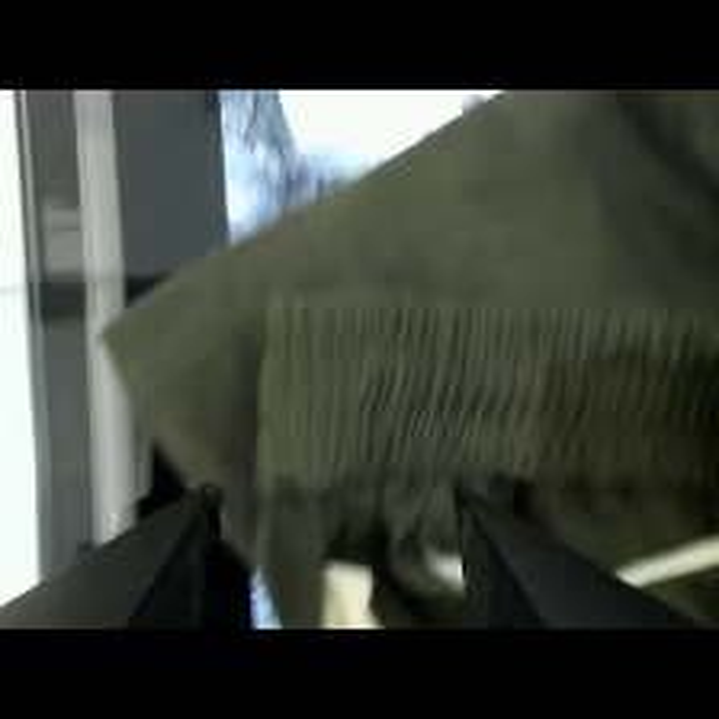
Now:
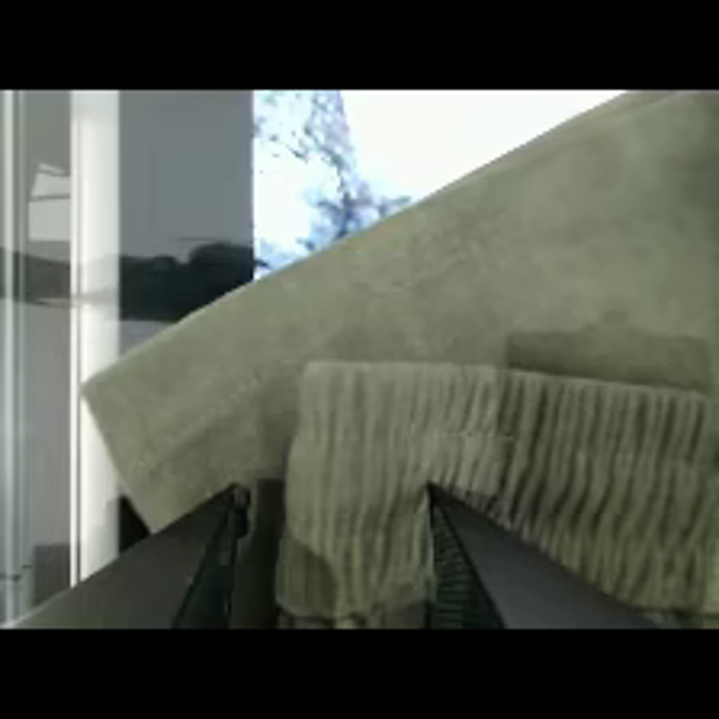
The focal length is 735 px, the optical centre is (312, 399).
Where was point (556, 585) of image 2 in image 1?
on the gripper
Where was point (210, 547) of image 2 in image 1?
on the gripper
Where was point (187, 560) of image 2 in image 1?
on the gripper
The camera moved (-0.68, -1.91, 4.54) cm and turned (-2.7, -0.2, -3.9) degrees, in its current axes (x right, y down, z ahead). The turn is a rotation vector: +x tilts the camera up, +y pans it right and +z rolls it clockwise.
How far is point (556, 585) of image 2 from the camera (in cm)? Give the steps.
Same point in image 1: it moves with the camera, so can't triangulate
Depth by eye ≈ 13.5 cm
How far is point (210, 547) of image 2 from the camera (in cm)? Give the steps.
Same point in image 1: it moves with the camera, so can't triangulate
Depth by eye ≈ 15.6 cm
